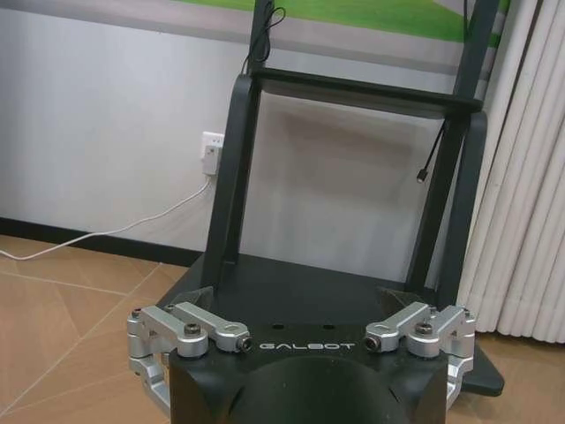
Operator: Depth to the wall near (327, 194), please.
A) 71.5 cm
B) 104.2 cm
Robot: B)
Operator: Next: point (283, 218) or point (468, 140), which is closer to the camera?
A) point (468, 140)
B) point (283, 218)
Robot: A)
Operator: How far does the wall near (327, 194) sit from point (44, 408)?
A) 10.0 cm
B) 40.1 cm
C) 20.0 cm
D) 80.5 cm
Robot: D)
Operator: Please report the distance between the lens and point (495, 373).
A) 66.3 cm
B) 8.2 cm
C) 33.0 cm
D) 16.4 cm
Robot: A)
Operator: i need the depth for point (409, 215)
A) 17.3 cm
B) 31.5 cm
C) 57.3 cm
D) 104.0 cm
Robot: D)
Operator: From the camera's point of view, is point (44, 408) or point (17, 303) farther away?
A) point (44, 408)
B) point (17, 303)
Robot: B)
